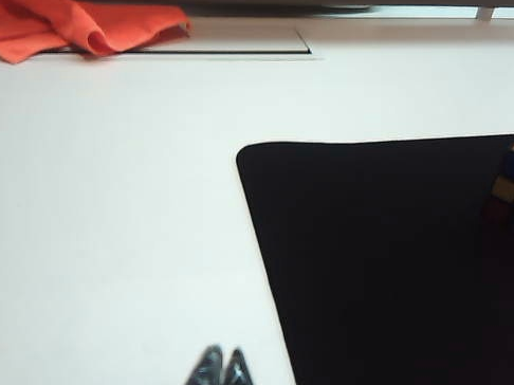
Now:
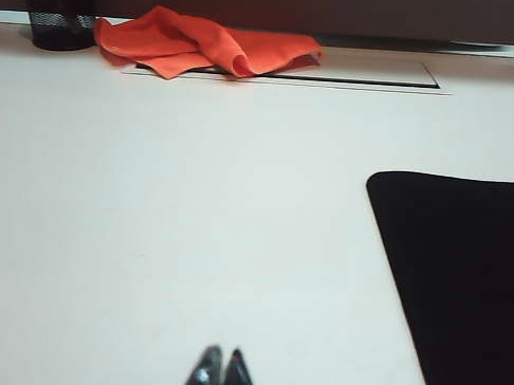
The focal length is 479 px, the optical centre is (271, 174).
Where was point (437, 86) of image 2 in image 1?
[309, 51]
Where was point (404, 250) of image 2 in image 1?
[272, 223]
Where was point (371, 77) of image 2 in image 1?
[244, 47]
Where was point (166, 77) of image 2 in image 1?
[13, 62]
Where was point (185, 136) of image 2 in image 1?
[33, 128]
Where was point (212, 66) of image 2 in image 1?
[66, 45]
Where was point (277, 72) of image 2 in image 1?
[141, 47]
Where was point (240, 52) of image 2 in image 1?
[95, 28]
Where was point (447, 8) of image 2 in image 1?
out of view
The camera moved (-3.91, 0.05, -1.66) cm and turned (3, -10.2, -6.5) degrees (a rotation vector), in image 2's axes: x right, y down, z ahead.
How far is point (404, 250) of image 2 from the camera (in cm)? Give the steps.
Match in image 1: (272, 223)
Lens distortion: small
With the camera's turn undone = (272, 223) rotated by (-3, 10.2, 6.5) degrees = (351, 254)
Shift in x = 351 - 404 = -53 px
Pixels from centre = 351 - 271 = 80 px
Depth = (focal length * move right - pixels from centre * move ahead) / shift = (479 * (-3.91) - 80 * (-1.66)) / (-53) = (-1872.89 - (-132.8)) / (-53) = -1740.09 / (-53) = 32.8 cm
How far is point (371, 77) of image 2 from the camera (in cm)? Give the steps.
Match in image 1: (244, 47)
Lens distortion: small
With the camera's turn undone = (244, 47) rotated by (-3, 10.2, 6.5) degrees = (342, 75)
Shift in x = 342 - 371 = -29 px
Pixels from centre = 342 - 271 = 71 px
Depth = (focal length * move right - pixels from centre * move ahead) / shift = (479 * (-3.91) - 71 * (-1.66)) / (-29) = (-1872.89 - (-117.86)) / (-29) = -1755.03 / (-29) = 60.5 cm
